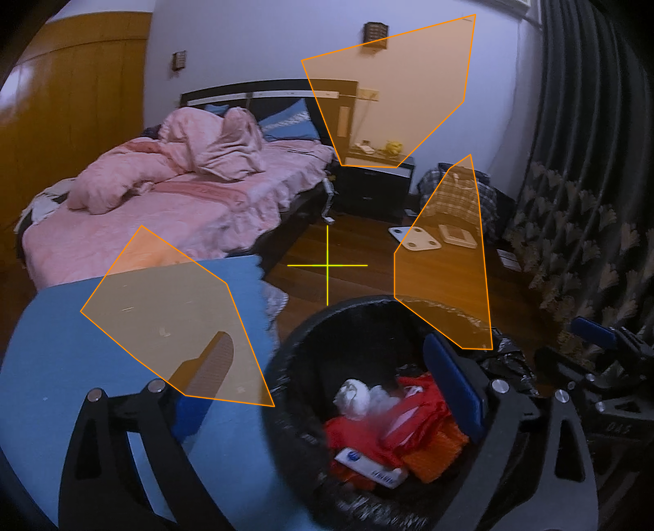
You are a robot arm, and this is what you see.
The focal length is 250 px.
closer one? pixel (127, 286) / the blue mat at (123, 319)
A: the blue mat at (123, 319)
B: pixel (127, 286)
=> A
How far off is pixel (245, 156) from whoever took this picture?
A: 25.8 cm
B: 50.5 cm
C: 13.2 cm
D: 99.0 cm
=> D
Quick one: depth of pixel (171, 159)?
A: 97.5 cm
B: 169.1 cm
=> A
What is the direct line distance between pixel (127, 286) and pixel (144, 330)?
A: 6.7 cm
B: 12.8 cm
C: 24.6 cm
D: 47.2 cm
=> B
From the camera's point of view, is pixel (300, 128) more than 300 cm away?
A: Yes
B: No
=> B
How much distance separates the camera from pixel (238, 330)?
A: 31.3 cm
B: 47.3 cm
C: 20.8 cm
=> A
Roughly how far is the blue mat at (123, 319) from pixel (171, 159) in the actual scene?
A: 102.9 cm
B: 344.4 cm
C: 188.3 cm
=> A
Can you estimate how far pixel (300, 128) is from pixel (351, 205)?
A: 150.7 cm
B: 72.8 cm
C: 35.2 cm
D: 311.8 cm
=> B
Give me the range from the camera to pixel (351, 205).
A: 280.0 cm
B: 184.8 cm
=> B
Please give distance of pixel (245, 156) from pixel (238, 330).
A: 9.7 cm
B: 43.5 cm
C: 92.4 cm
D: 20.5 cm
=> C
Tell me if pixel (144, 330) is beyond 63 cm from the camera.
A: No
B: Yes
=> A
